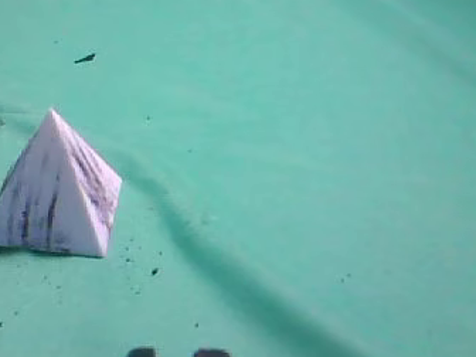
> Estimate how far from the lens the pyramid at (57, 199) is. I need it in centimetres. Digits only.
31.6
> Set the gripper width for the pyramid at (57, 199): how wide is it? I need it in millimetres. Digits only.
56
